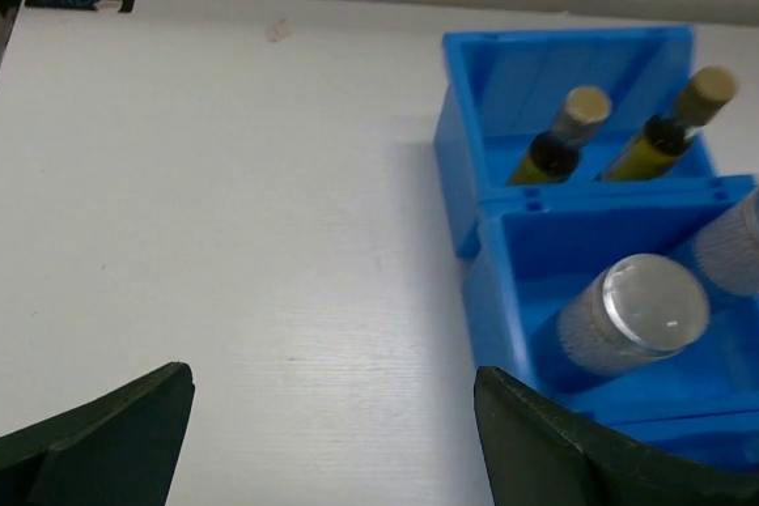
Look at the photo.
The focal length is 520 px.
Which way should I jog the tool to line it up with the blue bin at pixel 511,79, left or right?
right
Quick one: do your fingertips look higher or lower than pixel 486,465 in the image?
higher
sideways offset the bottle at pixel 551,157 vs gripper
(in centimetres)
14.4 cm to the right
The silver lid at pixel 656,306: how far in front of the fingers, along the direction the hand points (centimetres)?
9.7 cm
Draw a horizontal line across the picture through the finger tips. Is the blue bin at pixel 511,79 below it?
no
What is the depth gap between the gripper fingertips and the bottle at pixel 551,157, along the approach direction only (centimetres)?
22.9 cm
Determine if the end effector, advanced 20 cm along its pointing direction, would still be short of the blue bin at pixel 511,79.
yes
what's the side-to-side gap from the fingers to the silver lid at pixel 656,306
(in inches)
6.6 in to the right
